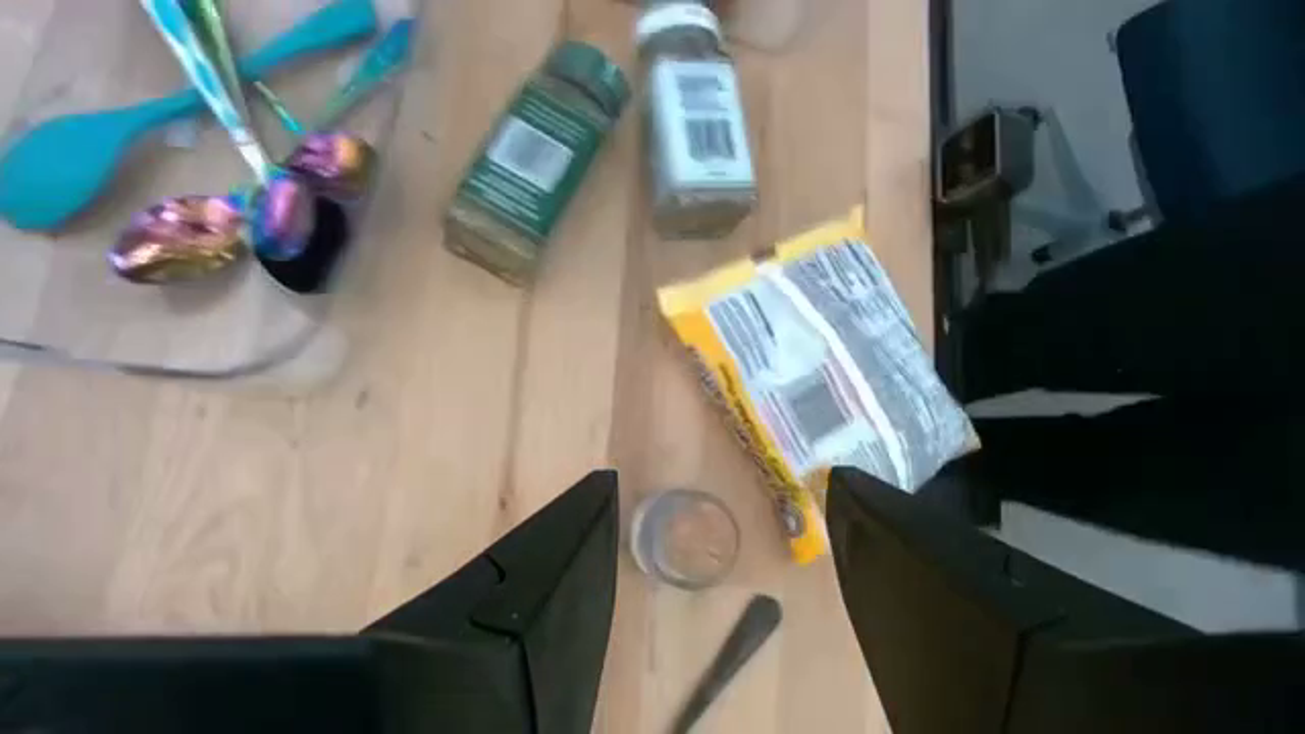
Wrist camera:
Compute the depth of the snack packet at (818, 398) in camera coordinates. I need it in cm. 30.3cm
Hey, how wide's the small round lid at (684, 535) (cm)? 4.4cm
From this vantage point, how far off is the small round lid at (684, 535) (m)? 0.257m
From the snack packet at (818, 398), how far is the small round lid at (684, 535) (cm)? 9.4cm
